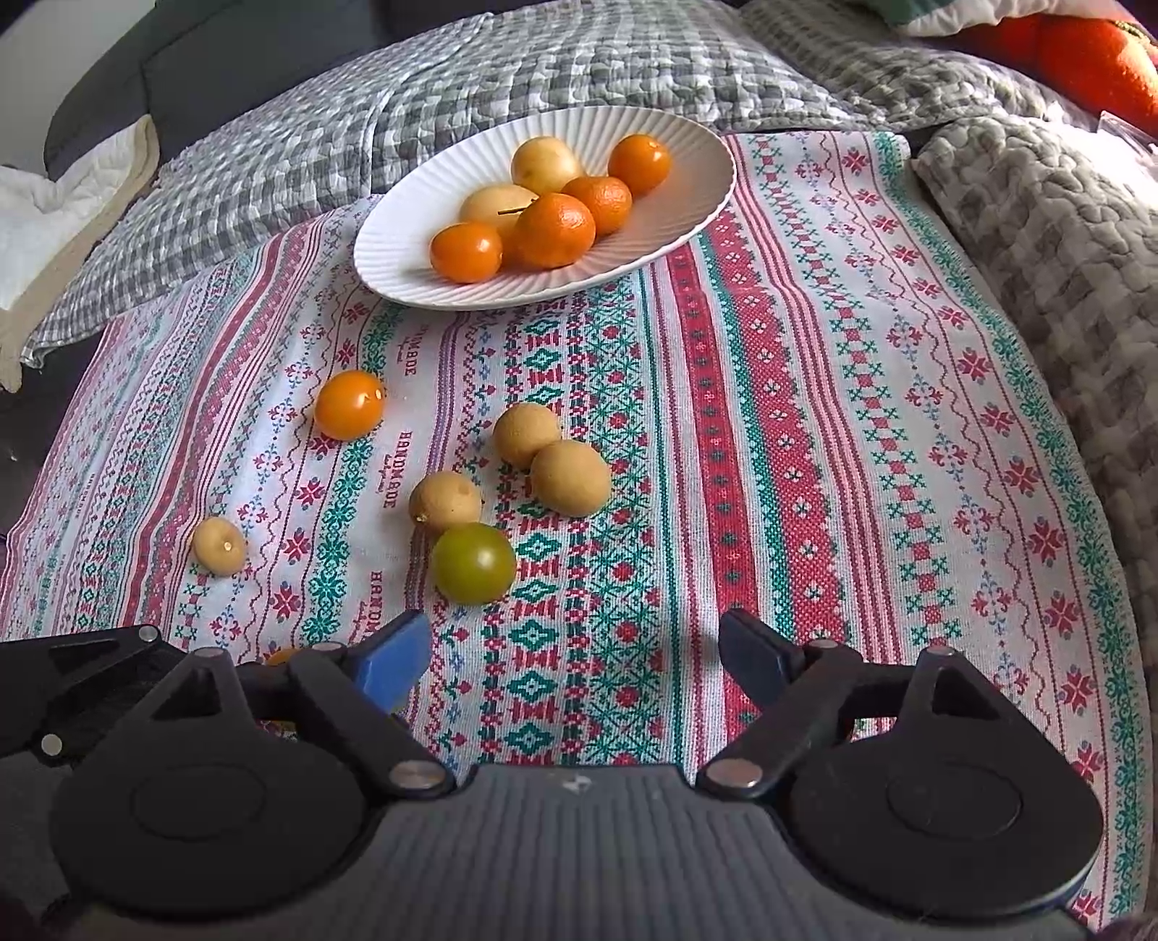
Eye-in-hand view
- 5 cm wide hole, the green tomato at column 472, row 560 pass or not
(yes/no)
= Yes
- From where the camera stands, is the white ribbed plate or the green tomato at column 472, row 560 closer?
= green tomato
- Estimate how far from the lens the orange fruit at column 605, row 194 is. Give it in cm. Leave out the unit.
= 23.6
